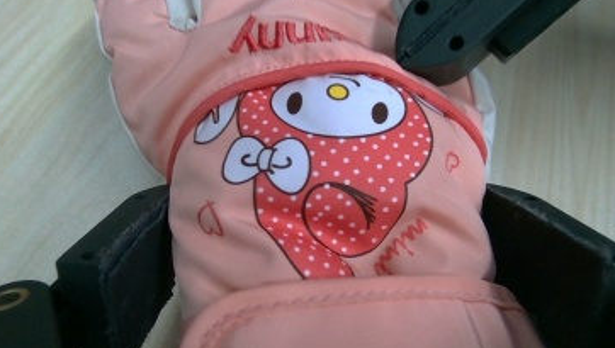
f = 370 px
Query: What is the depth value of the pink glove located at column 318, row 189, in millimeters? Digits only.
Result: 63
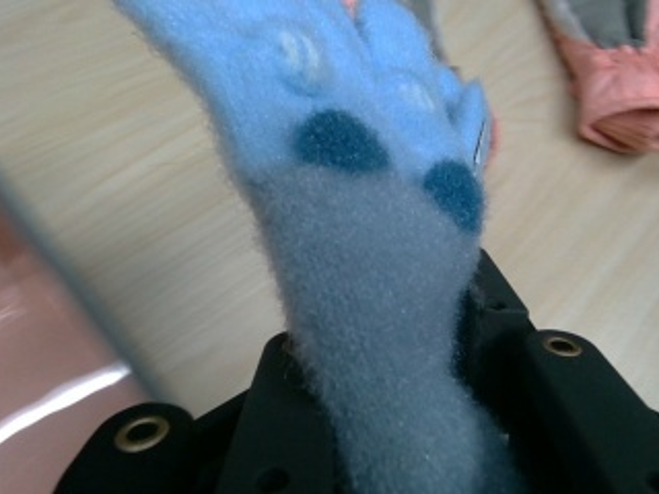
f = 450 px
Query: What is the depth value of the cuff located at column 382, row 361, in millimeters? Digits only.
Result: 68
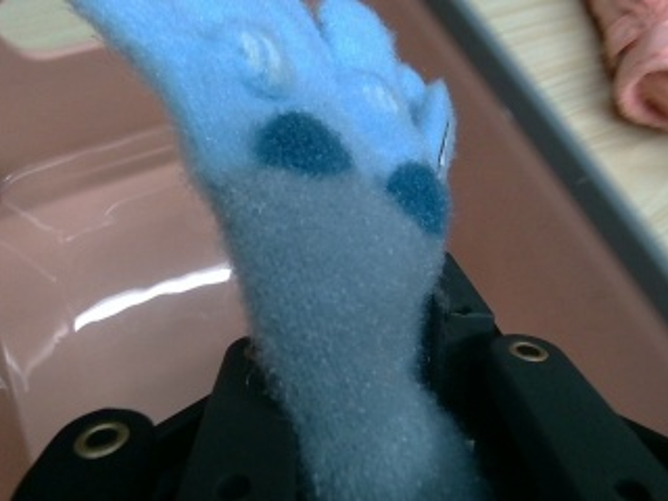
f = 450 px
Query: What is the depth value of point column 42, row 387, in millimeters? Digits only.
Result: 167
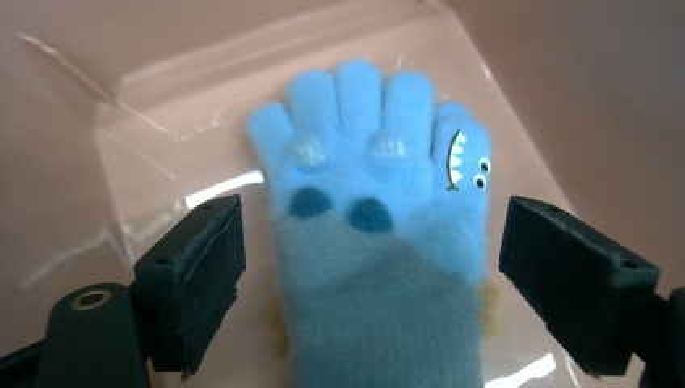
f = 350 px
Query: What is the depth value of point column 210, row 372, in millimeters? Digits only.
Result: 132
